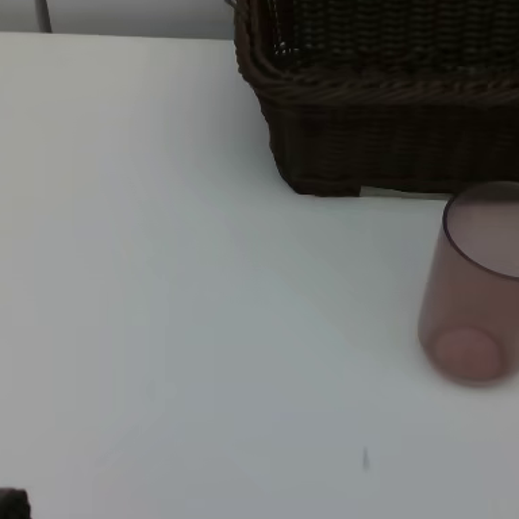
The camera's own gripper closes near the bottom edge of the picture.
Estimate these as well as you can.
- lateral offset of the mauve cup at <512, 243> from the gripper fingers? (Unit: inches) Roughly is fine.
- Probably 5 in right.
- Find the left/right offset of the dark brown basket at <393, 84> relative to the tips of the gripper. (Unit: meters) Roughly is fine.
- About 0.06 m right.
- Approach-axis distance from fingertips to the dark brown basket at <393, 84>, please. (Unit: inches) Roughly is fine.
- Roughly 14 in.
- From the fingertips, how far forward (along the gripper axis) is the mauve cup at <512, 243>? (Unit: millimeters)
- Roughly 299 mm.
